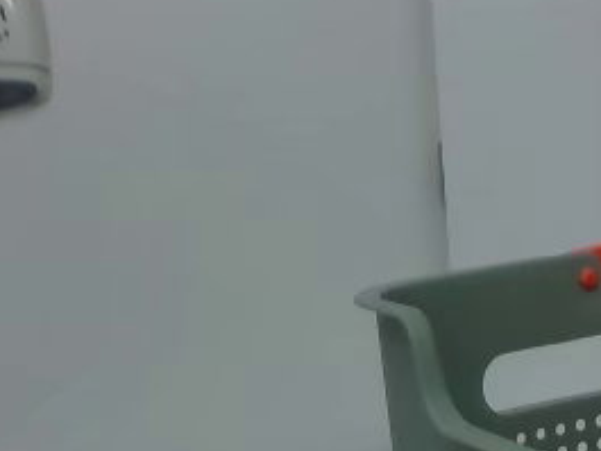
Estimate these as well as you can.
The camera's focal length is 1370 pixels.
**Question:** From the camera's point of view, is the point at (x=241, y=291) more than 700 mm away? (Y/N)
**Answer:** Y

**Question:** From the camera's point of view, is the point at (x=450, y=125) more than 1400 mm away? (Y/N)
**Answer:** N

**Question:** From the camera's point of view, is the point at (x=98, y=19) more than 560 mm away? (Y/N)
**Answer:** Y

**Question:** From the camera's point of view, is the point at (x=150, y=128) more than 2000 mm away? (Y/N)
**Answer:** N

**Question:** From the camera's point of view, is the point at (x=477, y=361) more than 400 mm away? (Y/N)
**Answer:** Y

